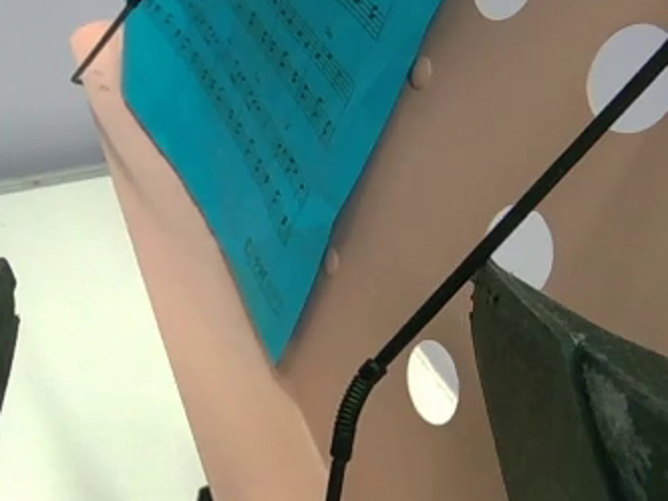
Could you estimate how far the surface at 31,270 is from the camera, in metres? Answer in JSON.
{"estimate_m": 0.811}
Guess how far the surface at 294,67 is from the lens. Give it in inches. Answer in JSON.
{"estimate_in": 9.8}
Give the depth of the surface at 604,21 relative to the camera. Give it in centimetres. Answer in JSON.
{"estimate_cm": 15.2}
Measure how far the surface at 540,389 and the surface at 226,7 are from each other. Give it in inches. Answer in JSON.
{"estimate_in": 8.8}
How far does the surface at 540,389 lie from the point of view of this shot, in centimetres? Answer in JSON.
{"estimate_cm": 11.5}
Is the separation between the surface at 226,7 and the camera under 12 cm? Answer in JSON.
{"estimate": false}
